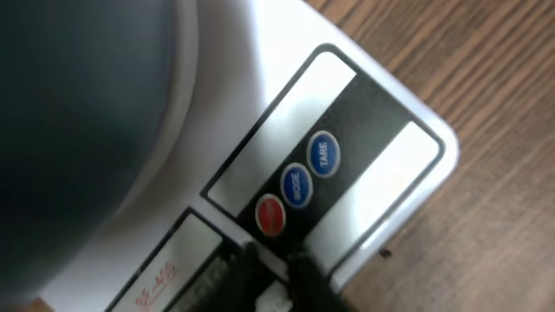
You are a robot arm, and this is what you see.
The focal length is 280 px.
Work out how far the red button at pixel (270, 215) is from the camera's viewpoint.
4.0 inches
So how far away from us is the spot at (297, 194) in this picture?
3.9 inches
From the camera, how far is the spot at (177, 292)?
4.2 inches
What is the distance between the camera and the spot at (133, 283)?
4.3 inches
